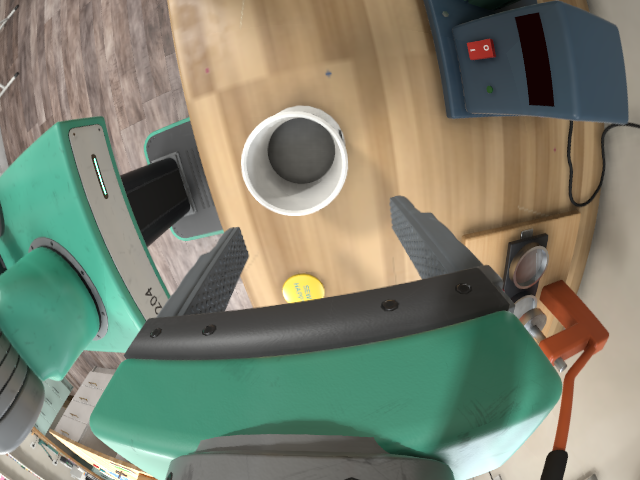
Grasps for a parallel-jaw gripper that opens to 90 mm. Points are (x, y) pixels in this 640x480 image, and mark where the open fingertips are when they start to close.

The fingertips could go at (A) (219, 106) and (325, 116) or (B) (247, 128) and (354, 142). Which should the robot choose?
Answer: B

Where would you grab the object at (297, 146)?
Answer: [[264, 131], [337, 169]]

